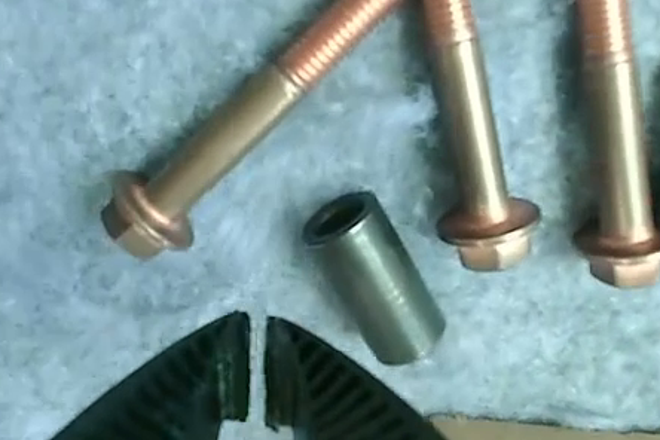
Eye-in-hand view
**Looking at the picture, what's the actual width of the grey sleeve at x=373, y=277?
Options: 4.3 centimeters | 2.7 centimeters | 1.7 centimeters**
1.7 centimeters

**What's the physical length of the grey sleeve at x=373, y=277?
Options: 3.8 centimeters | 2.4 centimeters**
3.8 centimeters

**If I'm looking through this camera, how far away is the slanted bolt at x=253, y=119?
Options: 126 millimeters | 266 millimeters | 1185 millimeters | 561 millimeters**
126 millimeters

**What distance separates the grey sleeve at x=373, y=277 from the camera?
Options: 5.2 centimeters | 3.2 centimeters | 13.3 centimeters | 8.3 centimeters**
13.3 centimeters

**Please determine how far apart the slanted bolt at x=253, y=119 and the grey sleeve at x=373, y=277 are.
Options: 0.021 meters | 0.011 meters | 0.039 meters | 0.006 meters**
0.039 meters

